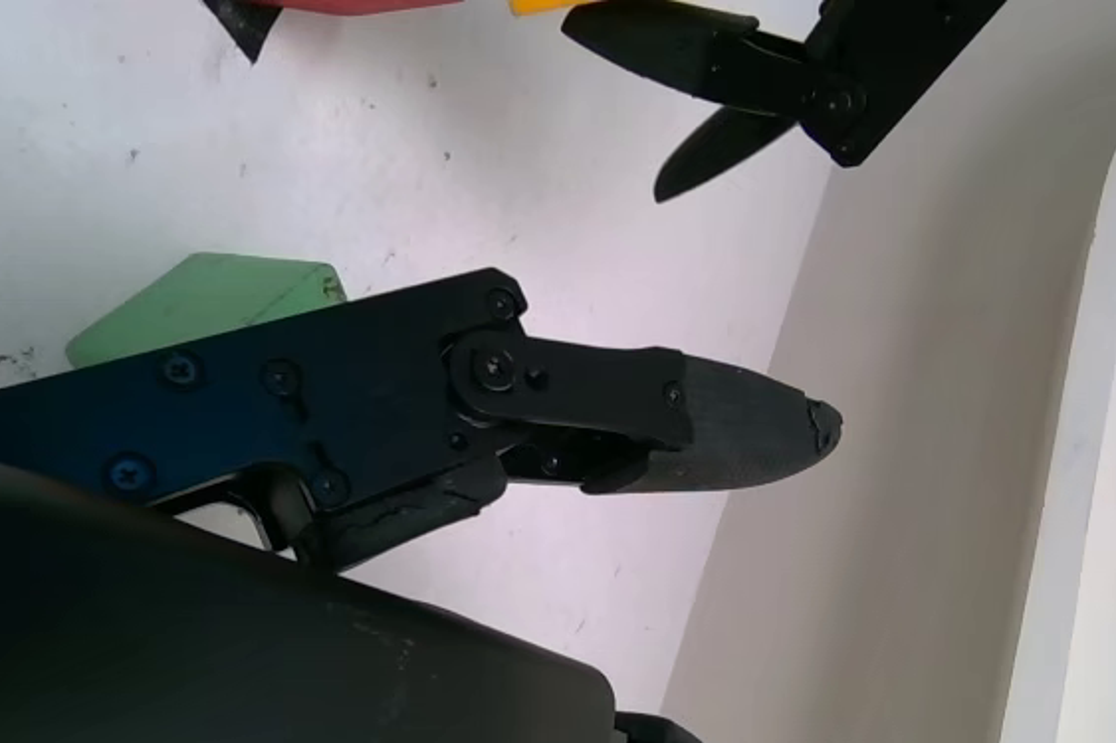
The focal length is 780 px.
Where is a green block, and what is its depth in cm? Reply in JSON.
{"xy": [209, 296], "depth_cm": 19.3}
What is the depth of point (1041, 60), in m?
1.05
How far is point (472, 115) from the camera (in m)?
0.31
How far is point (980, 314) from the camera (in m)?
0.97
